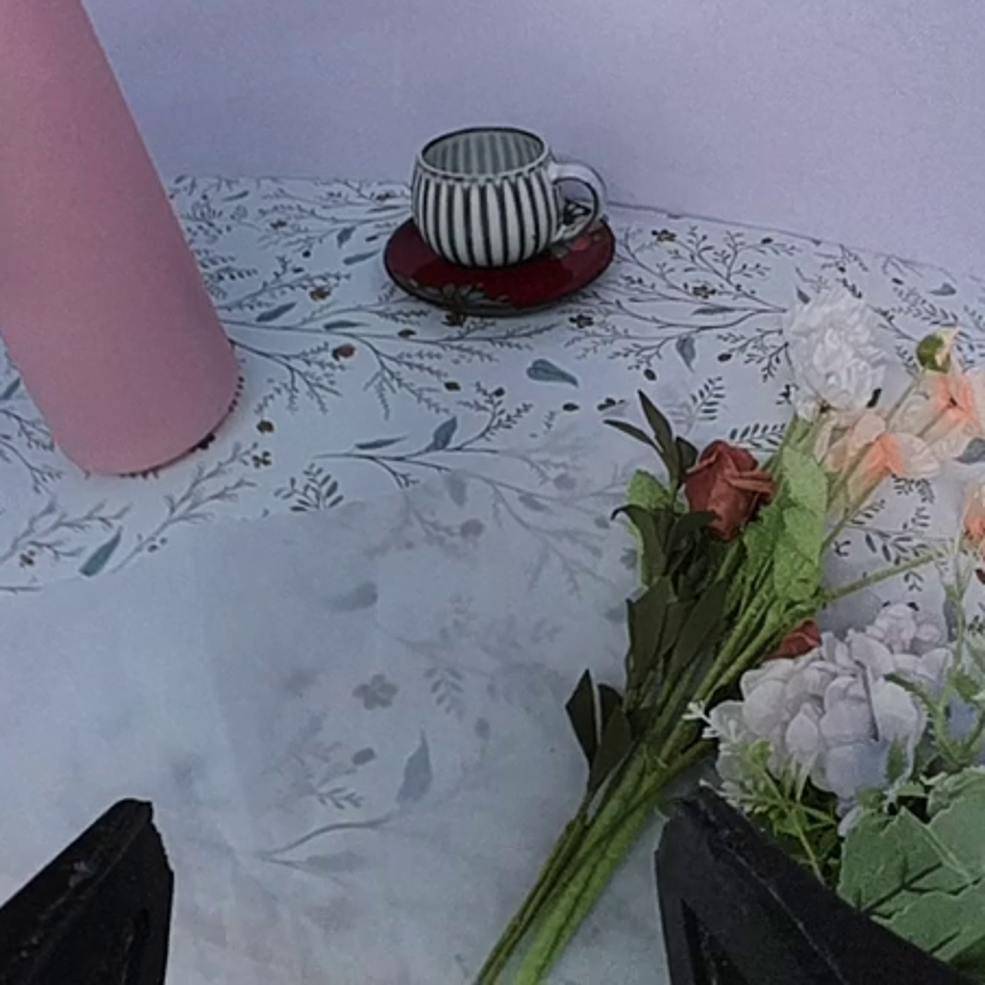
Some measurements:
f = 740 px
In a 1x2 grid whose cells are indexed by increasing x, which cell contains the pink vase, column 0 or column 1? Column 0
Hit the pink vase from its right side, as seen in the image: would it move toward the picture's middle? No
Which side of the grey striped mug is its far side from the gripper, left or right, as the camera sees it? Right
